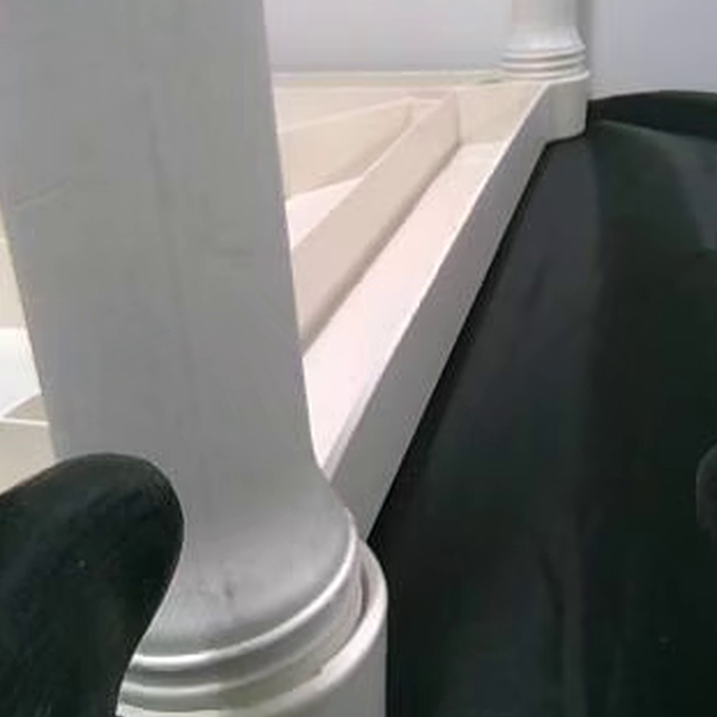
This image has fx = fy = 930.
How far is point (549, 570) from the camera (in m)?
0.220
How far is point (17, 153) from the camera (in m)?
0.108
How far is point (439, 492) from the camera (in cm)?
25.6
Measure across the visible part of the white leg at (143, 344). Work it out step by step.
Physical size ≈ 3.3 cm
Opposite edges: (41, 364), (295, 316)
Size in pixels = √((295 − 41)² + (364 − 316)²) = 258 px
